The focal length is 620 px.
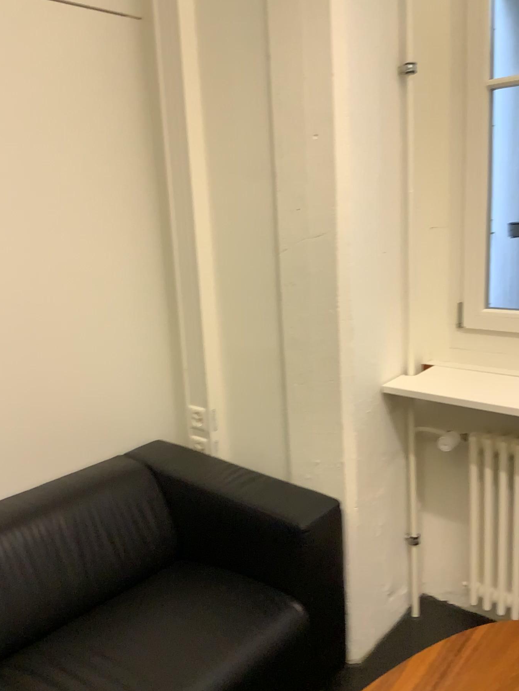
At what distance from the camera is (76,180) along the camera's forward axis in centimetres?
200

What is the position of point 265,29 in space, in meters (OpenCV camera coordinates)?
(0.02, -0.94, 1.83)

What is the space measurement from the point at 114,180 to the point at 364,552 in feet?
4.85

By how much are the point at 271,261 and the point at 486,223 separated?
79 centimetres

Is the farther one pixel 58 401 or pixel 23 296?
pixel 58 401

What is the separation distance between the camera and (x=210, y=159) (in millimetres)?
2050

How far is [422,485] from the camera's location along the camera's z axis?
220 cm

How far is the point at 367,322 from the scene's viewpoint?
186cm

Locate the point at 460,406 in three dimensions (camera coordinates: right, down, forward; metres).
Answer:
(0.61, 0.19, 1.90)

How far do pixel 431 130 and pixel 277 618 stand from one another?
1540 mm

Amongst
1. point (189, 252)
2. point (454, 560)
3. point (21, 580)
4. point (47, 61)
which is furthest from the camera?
point (454, 560)

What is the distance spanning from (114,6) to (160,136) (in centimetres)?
44

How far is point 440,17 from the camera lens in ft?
6.39

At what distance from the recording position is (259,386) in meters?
2.15

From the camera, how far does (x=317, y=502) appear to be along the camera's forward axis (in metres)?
1.79

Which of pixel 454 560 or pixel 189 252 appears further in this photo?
pixel 454 560

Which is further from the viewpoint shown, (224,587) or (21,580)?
(224,587)

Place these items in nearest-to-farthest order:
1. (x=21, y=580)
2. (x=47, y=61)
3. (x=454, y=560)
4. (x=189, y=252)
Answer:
(x=21, y=580)
(x=47, y=61)
(x=189, y=252)
(x=454, y=560)

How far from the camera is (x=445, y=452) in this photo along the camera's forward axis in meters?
2.21

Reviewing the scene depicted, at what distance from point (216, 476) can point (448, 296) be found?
3.33 ft

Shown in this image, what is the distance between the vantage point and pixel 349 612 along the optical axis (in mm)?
1977

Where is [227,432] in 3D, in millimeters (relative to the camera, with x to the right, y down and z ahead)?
(-117, 322, 2295)

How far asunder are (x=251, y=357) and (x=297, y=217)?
0.53 m
